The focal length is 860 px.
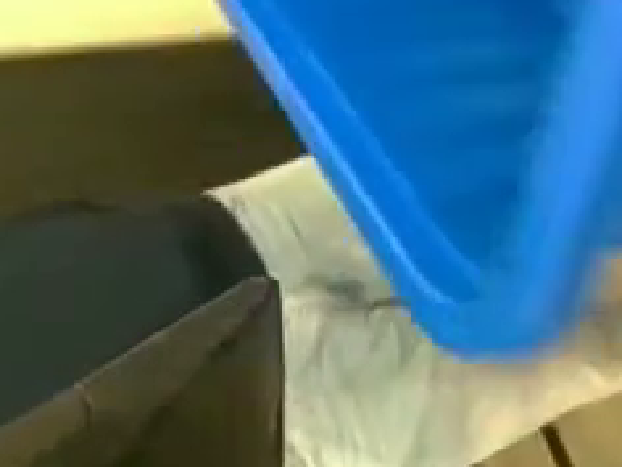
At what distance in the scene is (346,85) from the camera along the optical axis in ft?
1.011

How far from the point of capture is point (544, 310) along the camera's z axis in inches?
8.08

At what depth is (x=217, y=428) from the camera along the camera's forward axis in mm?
84

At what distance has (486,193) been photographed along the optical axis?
0.270m

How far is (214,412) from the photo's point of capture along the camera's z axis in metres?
0.083

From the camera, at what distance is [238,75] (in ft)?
7.989

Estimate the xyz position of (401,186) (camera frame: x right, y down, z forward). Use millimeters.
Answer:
(30, -15, 272)

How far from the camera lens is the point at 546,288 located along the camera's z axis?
0.201 m

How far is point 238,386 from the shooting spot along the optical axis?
0.089 metres

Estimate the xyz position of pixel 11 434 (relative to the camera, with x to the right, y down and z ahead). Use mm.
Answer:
(-23, 15, 72)

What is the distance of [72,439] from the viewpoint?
7.0cm
